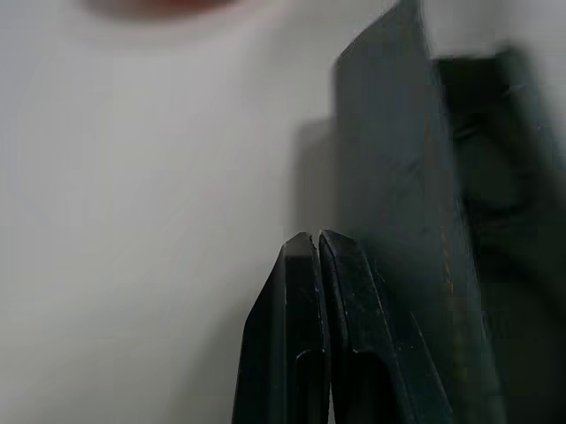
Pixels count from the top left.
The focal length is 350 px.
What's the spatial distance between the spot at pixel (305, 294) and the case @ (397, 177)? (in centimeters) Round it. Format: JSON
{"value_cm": 4}
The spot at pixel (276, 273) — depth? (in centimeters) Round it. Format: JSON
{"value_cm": 7}
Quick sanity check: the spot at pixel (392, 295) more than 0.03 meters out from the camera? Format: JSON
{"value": true}
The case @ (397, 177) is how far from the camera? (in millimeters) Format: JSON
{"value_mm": 91}
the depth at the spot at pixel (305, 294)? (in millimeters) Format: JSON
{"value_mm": 67}
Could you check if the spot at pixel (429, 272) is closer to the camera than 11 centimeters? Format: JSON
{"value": true}
